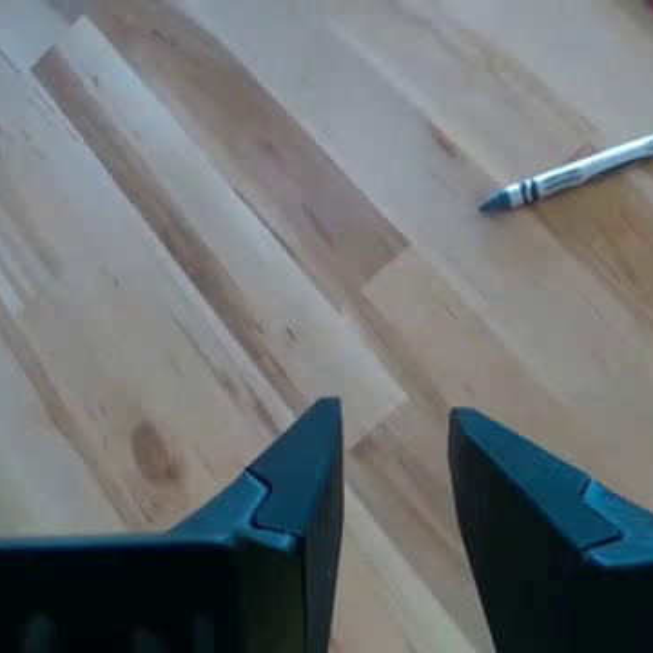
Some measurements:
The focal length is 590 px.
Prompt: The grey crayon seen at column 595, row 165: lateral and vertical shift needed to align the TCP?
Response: Shift it 3.4 inches to the right and 1.3 inches up.

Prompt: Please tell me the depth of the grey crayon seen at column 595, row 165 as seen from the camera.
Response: Depth: 9.3 inches.

